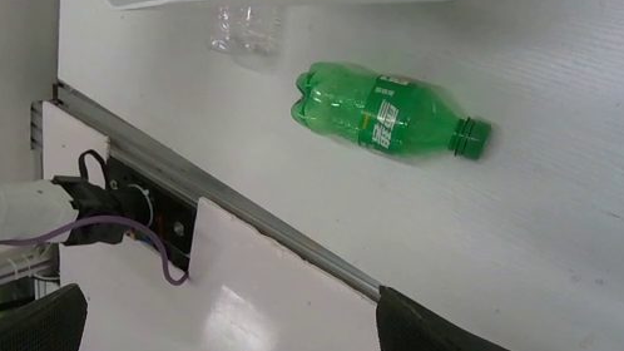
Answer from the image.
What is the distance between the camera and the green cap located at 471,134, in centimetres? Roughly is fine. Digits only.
38
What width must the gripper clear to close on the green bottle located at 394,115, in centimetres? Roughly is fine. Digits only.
6
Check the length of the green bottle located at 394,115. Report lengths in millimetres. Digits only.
156
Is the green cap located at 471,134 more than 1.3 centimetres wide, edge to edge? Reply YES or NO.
YES.
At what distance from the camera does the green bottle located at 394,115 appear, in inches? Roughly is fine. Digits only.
15
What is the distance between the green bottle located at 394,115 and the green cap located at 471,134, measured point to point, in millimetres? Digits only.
62
